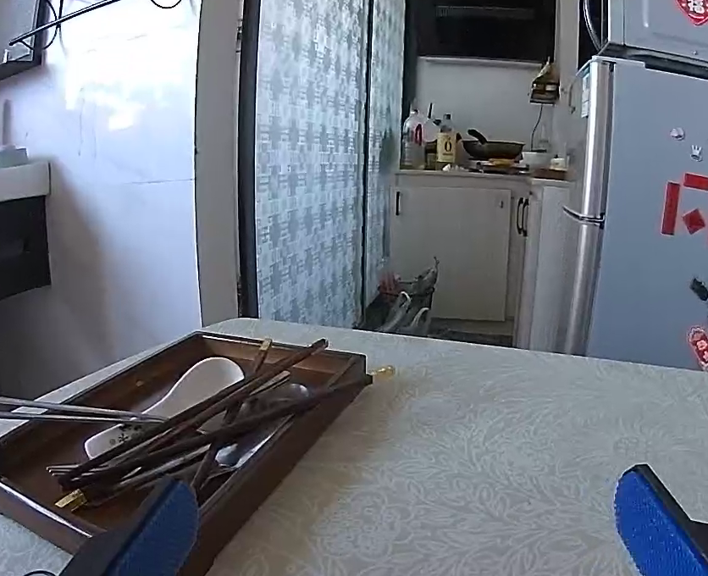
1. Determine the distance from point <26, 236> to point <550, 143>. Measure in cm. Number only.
235.2
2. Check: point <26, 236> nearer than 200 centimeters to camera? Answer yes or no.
Yes.
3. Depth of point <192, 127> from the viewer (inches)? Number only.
32.0
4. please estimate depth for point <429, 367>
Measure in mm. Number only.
493
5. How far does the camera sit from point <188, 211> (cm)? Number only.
85.0
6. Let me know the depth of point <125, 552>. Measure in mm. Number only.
76
